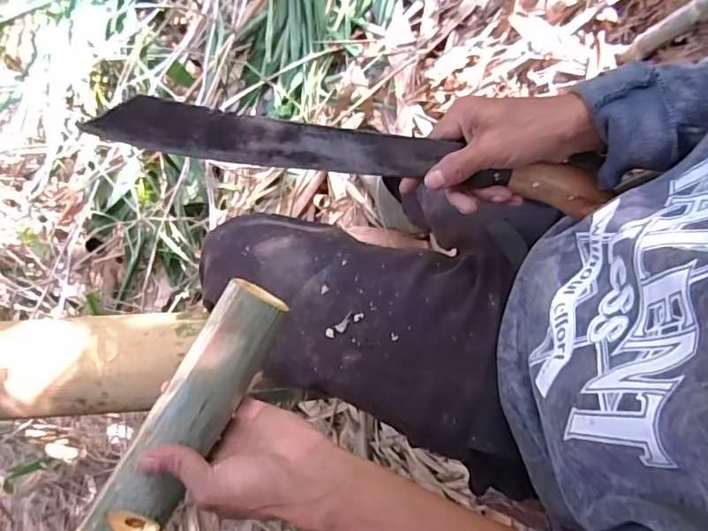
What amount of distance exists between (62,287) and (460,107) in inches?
61.08

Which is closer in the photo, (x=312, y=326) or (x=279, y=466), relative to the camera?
(x=279, y=466)

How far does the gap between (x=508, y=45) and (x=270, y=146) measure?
88.8 cm

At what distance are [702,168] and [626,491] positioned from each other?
0.206 meters

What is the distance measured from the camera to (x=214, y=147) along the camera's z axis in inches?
16.28

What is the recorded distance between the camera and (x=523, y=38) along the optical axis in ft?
3.524

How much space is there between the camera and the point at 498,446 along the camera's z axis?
16.29 inches

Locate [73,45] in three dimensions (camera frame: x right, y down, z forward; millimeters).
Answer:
(-866, -681, 1611)

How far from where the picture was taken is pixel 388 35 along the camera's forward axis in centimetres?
118.2

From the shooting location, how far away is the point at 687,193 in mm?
337

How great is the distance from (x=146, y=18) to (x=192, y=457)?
1.592 m

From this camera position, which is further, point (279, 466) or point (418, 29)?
point (418, 29)

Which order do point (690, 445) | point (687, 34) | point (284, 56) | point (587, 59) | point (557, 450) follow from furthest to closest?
point (284, 56), point (587, 59), point (687, 34), point (557, 450), point (690, 445)

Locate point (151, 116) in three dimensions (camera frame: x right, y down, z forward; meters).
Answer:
(-0.156, -0.114, 0.401)

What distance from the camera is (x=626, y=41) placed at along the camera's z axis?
3.320 feet

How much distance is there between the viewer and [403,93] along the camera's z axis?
1.205 meters

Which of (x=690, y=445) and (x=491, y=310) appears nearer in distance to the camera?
(x=690, y=445)

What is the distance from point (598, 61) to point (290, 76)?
0.732m

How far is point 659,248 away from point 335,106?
41.85 inches

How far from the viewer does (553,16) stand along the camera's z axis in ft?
3.391

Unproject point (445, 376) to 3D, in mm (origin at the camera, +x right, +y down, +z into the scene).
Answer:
(77, 93, 439)

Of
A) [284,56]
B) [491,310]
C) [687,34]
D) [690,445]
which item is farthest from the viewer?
[284,56]

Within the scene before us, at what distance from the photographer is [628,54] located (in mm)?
952
